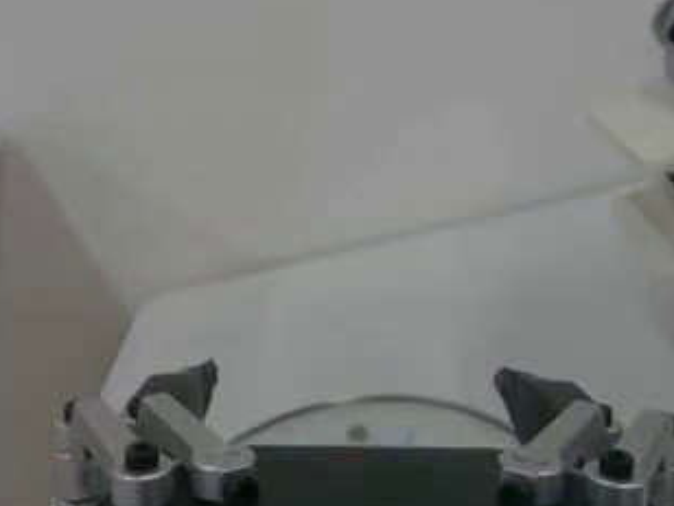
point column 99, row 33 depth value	0.61 m
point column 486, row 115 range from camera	0.64 m
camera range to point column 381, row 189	0.68 m
